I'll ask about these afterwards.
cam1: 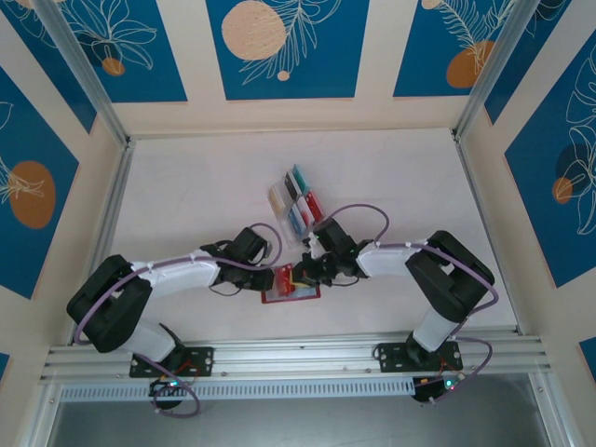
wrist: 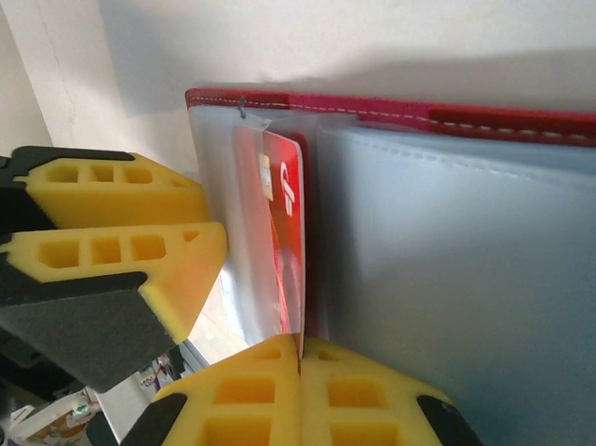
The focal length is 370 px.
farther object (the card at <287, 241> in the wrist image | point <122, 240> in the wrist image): point <122, 240> in the wrist image
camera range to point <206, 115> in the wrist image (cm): 11.8
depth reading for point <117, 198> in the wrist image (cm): 12.8
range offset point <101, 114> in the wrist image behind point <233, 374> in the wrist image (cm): 17.5
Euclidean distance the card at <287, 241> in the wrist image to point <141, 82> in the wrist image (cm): 13.0
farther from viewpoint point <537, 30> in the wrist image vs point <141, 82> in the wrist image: point <141, 82> in the wrist image
